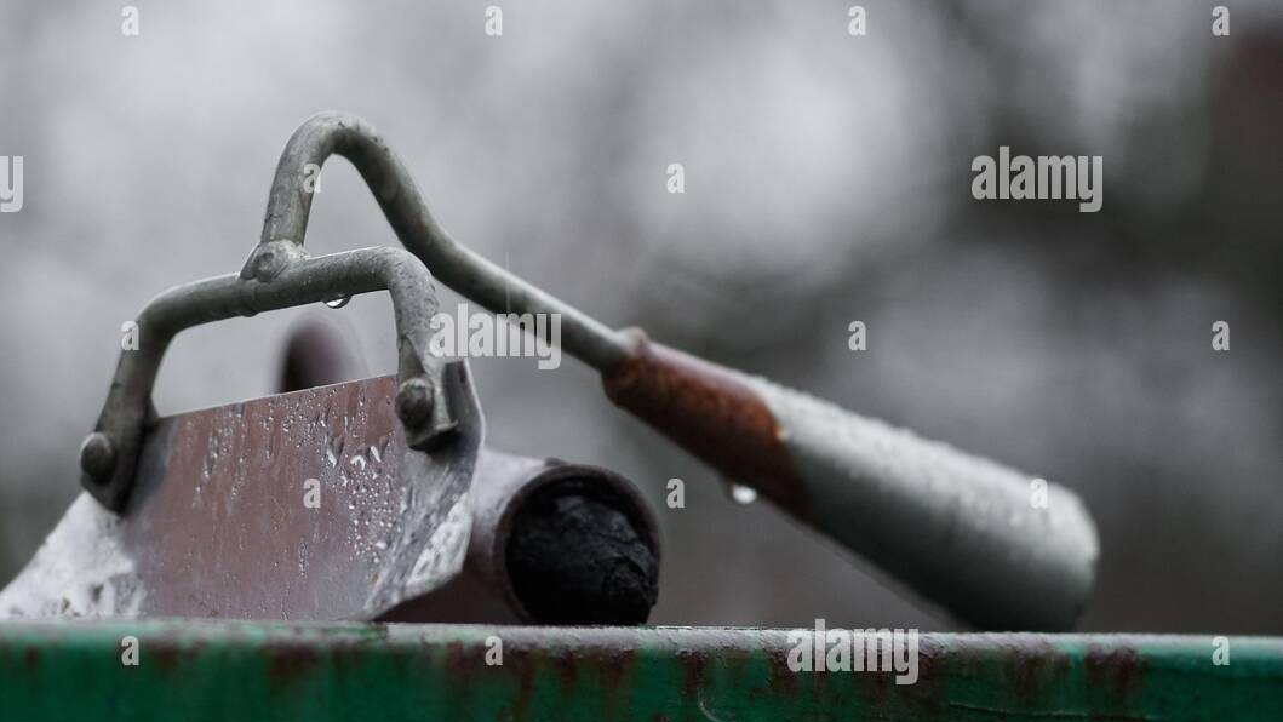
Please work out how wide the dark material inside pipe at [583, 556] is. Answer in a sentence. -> A grasp on the dark material inside pipe at [583, 556] requires a jaw opening of about 34 millimeters.
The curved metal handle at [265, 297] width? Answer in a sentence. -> From the image, the width of the curved metal handle at [265, 297] is estimated at 79 millimeters.
